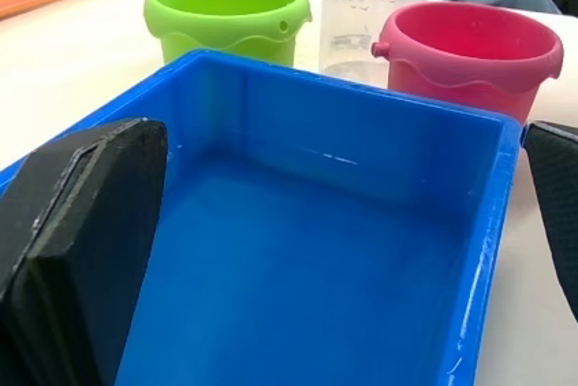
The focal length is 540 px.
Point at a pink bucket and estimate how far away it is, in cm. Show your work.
Pixel: (458, 62)
Edge pixels: (381, 32), (557, 77)
Size in the image = √((557 - 381)² + (77 - 32)²) = 182 px
Real size ≈ 11.5 cm
Depth = focal length · real size / size in the image = 540 · 11.5 / 182 = 34.1 cm
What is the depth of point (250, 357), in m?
0.232
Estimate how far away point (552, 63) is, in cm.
32.1
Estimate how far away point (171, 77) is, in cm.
30.5
